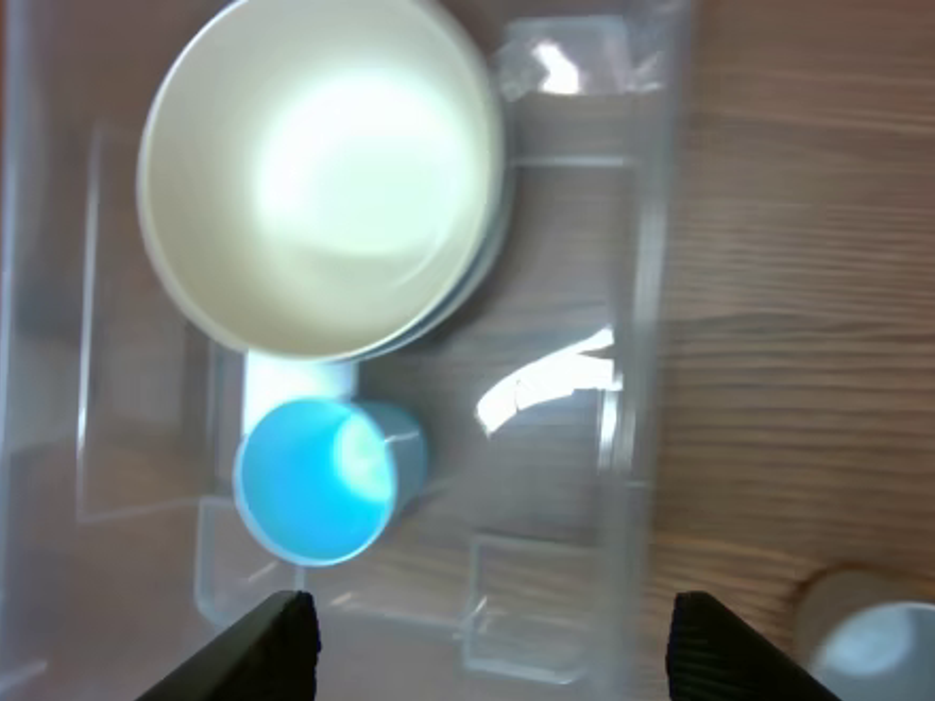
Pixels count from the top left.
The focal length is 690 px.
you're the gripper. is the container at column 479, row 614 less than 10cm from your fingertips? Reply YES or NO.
NO
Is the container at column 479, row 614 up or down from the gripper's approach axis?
down
